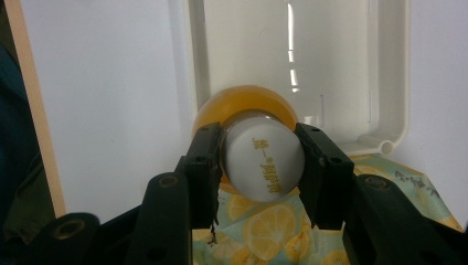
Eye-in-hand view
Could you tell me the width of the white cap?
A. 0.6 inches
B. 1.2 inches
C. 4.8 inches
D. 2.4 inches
B
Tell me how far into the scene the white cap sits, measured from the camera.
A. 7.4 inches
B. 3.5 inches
B
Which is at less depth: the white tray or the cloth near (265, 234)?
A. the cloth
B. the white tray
A
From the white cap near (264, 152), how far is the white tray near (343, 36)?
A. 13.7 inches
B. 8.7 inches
B
